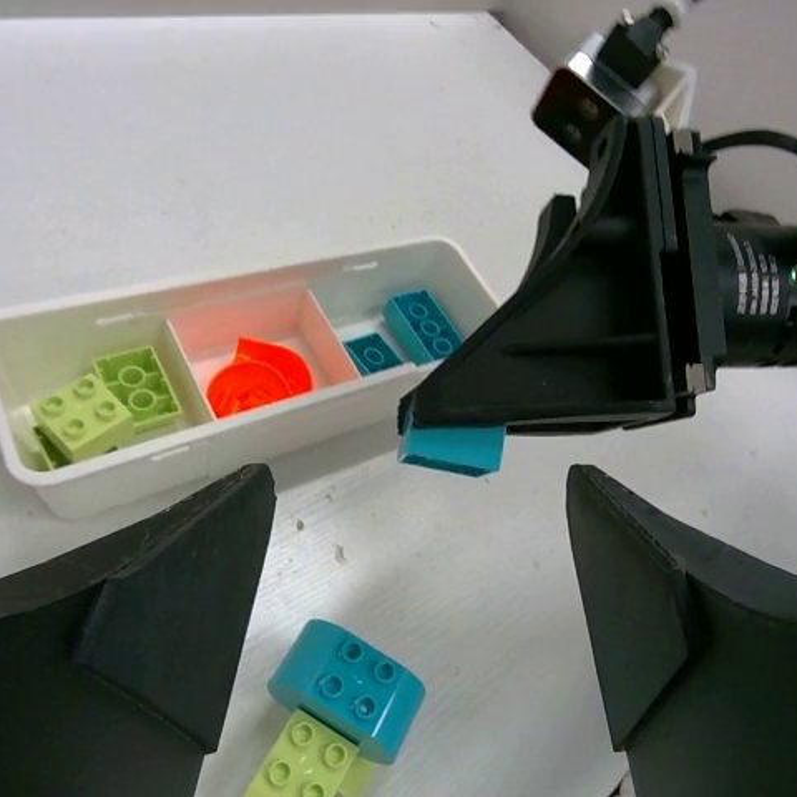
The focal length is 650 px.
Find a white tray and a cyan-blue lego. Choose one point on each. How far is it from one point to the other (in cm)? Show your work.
White tray: at (30, 349), depth ≈ 32.1 cm
Cyan-blue lego: at (334, 676), depth ≈ 26.4 cm
Difference in the image plane ≈ 21.4 cm
Depth difference = 32.1 - 26.4 = 5.7 cm
Distance = √(difference in the image plane² + depth difference²) = √(21.4² + 5.7²) = 22.1 cm
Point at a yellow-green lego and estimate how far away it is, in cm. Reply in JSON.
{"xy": [82, 419], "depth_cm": 29.7}
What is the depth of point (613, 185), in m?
0.21
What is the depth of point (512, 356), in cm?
21.1
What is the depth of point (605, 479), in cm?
13.3
